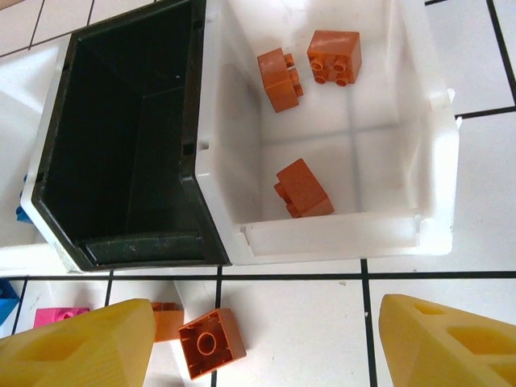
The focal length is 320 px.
In a right-to-left scan of the image, is the black tray located at (x=129, y=145) met before or after the midpoint? -> after
To get the black tray located at (x=129, y=145) centred in the shot as soon as possible, should the camera turn right or left? -> left
